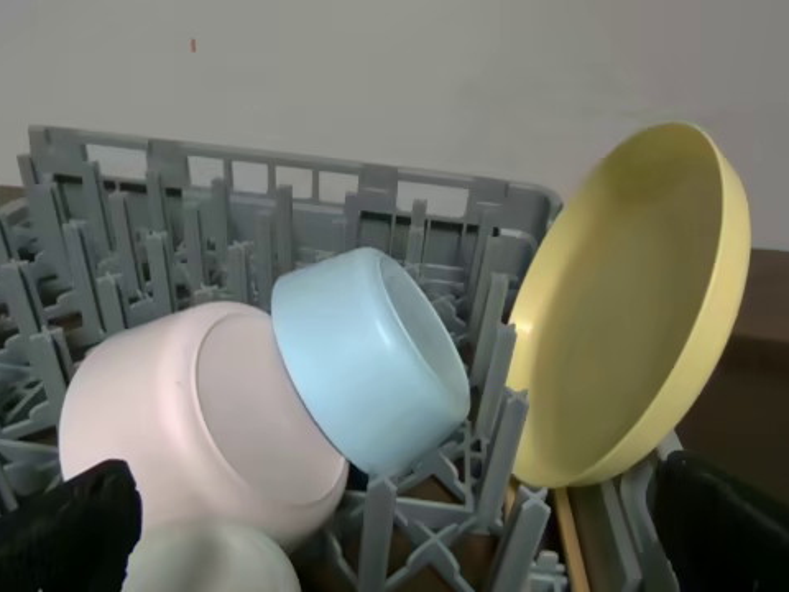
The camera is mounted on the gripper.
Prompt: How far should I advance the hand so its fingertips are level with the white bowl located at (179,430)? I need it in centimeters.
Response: ~6.6 cm

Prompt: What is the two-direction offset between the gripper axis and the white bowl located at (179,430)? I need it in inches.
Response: 2.7 in to the left; 1.7 in down

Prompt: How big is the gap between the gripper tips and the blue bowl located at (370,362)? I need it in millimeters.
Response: ~122 mm

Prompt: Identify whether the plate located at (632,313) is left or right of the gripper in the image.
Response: Right

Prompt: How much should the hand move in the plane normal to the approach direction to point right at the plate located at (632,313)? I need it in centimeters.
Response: 12.2 cm to the right; 5.2 cm down

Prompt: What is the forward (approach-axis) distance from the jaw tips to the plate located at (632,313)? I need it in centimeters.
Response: ~16.4 cm

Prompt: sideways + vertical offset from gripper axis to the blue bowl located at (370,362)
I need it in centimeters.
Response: 0.7 cm to the left; 4.7 cm down

